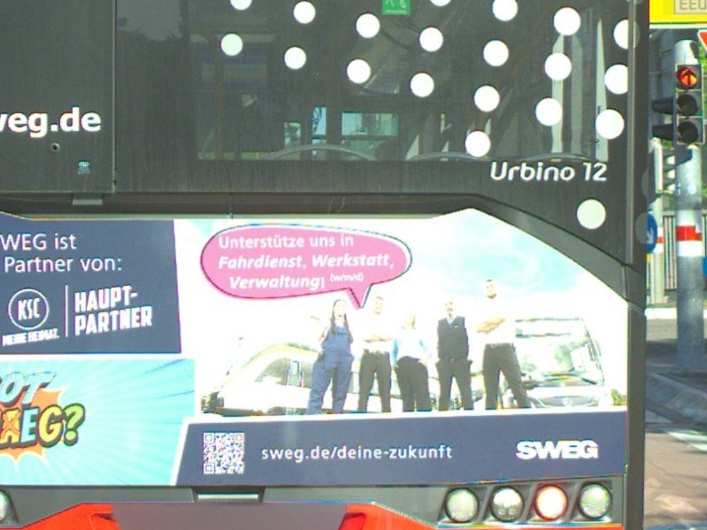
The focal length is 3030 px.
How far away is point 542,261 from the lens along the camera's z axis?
30.0ft

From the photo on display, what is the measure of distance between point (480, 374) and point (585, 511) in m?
0.52

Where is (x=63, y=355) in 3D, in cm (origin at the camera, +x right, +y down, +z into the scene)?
(-87, 27, 904)

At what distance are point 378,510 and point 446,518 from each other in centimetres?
21

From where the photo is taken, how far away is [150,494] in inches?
356

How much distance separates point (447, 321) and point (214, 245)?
2.40ft

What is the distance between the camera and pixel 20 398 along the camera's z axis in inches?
357

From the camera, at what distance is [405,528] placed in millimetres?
9062

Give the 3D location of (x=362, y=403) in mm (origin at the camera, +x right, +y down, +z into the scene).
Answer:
(26, 411, 9034)

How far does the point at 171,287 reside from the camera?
9023 millimetres

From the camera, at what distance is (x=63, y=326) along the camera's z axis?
906 centimetres

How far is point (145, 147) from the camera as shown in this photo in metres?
9.04

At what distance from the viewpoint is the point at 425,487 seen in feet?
29.6

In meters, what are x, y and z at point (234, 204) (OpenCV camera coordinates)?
(-0.35, -0.18, 9.03)

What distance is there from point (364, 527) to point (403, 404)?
1.28 ft

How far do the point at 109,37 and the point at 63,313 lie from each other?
2.72 ft

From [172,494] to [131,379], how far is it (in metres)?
0.37

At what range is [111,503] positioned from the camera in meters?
9.08
